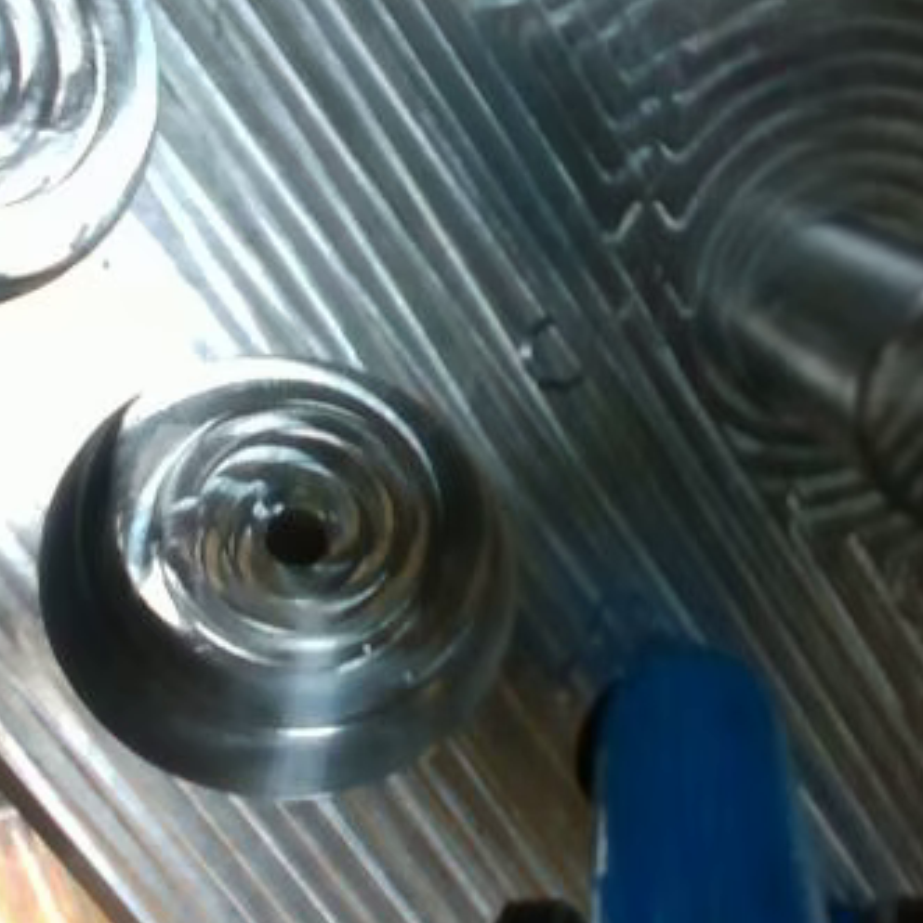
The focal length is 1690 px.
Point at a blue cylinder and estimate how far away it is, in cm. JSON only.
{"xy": [698, 916], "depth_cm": 10.6}
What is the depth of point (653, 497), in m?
0.153
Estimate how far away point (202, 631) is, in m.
0.155
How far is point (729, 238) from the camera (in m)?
0.146
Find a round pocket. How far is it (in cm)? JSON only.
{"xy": [274, 575], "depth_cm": 15.6}
